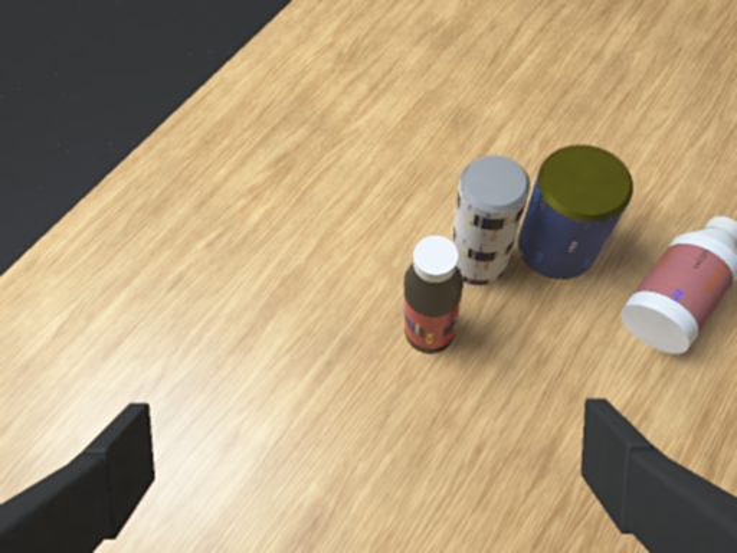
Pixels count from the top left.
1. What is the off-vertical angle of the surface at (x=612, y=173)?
Approximately 90°
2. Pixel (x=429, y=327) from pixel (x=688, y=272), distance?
Approximately 21.7 cm
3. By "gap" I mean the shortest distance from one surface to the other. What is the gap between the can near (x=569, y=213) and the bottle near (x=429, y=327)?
Approximately 8.9 cm
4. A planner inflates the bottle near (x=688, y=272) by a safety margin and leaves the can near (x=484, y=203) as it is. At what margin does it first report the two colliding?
Approximately 10.3 cm
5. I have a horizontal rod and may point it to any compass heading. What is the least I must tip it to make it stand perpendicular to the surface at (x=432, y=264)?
Approximately 89°
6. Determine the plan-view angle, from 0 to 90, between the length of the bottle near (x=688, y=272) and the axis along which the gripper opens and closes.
Approximately 48°
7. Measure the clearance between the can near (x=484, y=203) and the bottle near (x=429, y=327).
Approximately 3.4 cm
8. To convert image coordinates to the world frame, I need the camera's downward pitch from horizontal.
Approximately 64°
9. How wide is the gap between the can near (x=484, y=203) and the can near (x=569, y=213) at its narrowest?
Approximately 1.3 cm
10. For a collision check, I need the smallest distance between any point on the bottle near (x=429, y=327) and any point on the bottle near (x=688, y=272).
Approximately 13.9 cm
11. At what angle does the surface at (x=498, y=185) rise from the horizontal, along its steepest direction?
Approximately 0°
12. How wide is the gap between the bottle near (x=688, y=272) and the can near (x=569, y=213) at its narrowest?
Approximately 4.3 cm
